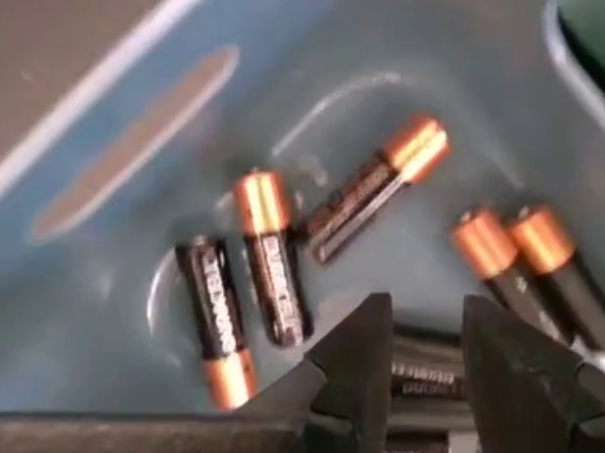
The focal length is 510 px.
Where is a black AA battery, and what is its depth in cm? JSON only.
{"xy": [415, 450], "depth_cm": 15.1}
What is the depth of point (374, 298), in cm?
10.2
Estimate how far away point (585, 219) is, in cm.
13.9
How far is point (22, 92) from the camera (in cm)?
14.0
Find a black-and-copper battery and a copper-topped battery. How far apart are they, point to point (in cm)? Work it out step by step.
Black-and-copper battery: at (260, 198), depth ≈ 13.4 cm
Copper-topped battery: at (401, 163), depth ≈ 13.6 cm
Gap across the image ≈ 3.8 cm
Depth gap = 13.6 - 13.4 = 0.2 cm
Straight-line distance = sqrt(gap across the image^2 + depth gap^2) = sqrt(3.8^2 + 0.2^2) = 3.8 cm
